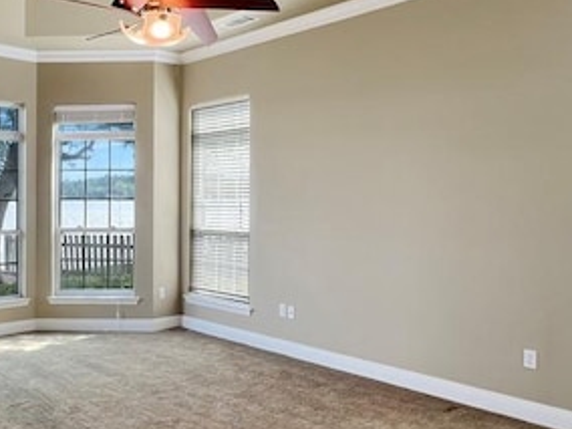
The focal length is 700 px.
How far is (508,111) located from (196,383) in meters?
3.04

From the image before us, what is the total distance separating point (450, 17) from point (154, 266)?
4035mm

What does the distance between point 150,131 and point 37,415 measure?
13.0 feet

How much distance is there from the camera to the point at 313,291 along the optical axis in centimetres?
646

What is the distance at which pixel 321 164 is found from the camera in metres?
6.40

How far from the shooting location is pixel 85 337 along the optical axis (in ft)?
23.7

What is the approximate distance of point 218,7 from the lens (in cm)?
374

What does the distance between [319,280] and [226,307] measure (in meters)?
1.40

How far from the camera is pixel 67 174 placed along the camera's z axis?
25.4 ft

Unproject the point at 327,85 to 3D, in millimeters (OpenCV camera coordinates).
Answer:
(334, -1112, 6360)

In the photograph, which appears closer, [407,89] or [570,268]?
[570,268]

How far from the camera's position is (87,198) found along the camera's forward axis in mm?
7763

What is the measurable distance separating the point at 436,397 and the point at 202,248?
3395 millimetres

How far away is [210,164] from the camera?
774 centimetres

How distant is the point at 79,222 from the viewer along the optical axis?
774cm

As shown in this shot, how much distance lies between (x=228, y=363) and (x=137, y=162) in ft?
8.85

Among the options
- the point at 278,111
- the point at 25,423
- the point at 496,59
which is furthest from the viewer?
the point at 278,111

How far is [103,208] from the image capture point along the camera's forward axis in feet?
25.5

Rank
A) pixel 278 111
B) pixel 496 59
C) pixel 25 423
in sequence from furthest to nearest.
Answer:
pixel 278 111 > pixel 496 59 > pixel 25 423

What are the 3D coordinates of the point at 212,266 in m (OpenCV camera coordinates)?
(-0.83, 0.58, 7.71)

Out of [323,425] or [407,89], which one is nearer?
[323,425]

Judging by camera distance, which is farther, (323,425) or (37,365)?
(37,365)

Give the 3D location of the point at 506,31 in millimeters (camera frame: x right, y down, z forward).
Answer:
(1454, -1216, 5081)
